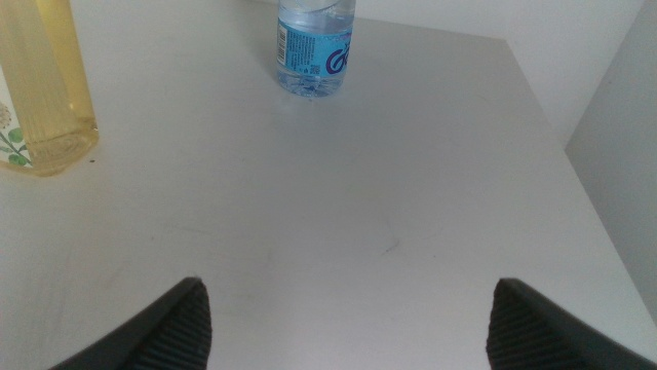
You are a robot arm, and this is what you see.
<question>What's the sideways correction so the jaws line up with the bottle located at (315, 21)? Reply in plain English.</question>
<answer>Probably 0.017 m left.</answer>
<question>Along the approach axis only, how far from the fingertips to the bottle located at (315, 21)? Reply in plain English.</question>
<answer>0.298 m more.</answer>
